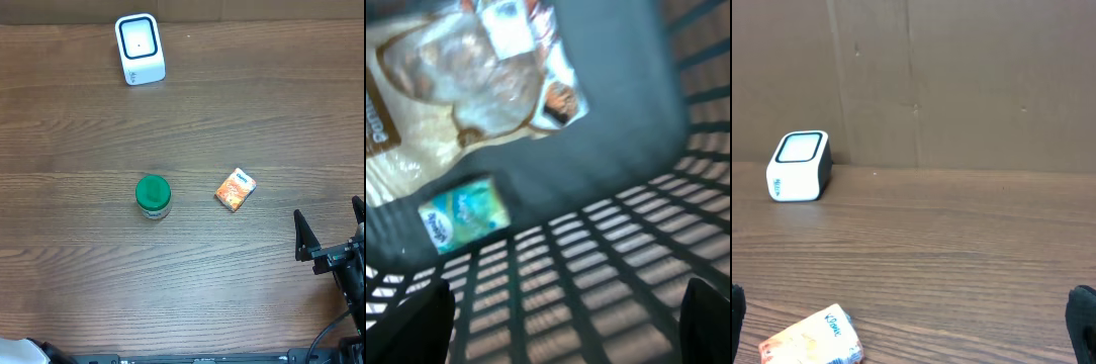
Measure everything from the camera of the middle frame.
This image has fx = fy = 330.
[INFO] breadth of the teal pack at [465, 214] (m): 0.073
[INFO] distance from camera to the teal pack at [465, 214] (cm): 30.8
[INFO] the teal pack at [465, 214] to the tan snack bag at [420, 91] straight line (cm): 11.6
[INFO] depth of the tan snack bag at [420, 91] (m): 0.276
